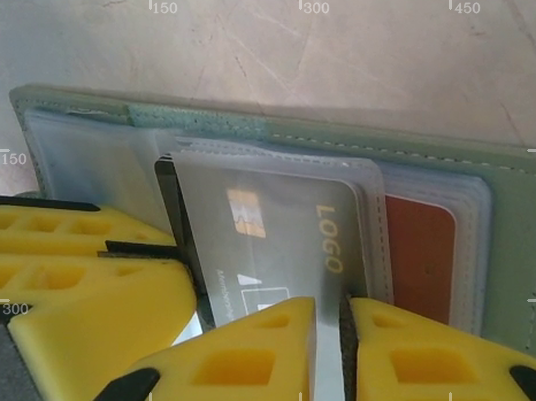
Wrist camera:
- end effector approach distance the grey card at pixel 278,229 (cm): 1.0
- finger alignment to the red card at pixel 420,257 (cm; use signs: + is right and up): +1.7, +1.6
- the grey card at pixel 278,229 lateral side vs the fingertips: left
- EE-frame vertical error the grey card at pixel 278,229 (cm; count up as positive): +1.5
